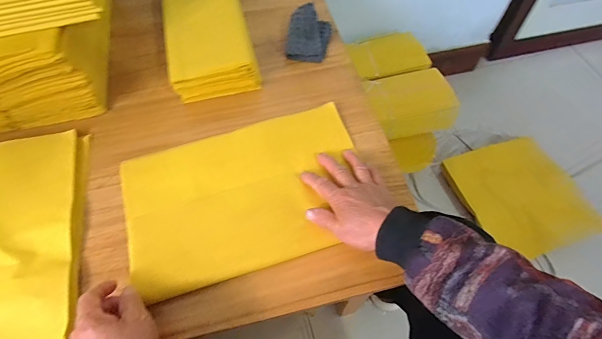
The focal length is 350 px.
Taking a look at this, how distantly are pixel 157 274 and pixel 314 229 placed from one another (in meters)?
0.192

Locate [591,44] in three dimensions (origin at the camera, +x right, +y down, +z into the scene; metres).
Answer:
(0.995, -0.427, 1.211)

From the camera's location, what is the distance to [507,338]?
0.995ft

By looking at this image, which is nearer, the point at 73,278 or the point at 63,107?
the point at 73,278

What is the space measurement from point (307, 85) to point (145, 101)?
0.254 m

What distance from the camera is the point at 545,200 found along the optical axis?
0.882 metres

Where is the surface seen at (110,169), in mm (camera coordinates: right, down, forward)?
(-264, 0, 491)

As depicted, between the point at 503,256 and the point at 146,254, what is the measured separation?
1.235ft

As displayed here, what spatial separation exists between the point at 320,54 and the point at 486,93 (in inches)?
51.33

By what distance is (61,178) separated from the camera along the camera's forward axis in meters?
0.470

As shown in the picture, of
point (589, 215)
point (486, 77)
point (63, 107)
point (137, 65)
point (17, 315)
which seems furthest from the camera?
point (486, 77)

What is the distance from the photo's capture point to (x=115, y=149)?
19.84 inches

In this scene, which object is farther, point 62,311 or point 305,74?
point 305,74

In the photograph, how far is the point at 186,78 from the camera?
50.9 centimetres

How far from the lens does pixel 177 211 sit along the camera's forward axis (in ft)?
1.469

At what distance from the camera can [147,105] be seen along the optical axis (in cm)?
54.5

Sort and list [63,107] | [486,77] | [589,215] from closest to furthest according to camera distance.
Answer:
[63,107] → [589,215] → [486,77]

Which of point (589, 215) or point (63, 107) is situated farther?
point (589, 215)

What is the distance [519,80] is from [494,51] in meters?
0.195

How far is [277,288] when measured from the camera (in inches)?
16.38

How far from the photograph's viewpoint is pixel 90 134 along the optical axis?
513 mm

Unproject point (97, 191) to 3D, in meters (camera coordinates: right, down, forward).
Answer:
(-0.273, 0.029, 0.474)

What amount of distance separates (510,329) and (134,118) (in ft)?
1.746
